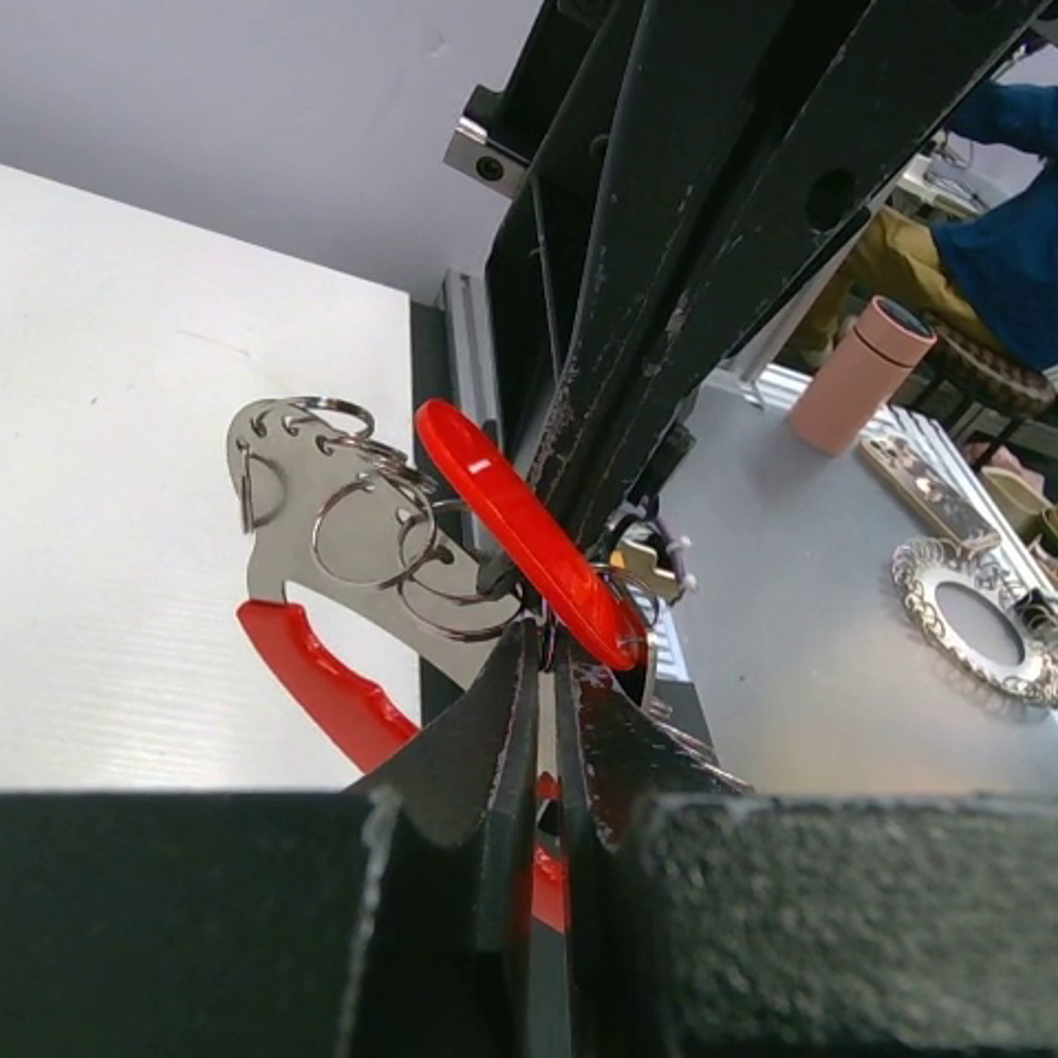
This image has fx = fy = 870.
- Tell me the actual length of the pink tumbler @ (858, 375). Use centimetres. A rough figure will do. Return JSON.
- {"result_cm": 14}
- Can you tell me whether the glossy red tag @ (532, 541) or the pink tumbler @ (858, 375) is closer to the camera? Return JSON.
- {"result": "glossy red tag"}
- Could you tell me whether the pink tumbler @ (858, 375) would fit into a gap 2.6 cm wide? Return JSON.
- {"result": false}
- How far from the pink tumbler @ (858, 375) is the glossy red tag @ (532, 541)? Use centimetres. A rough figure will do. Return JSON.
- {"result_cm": 68}
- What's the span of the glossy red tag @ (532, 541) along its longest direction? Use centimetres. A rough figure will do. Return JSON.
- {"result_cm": 5}
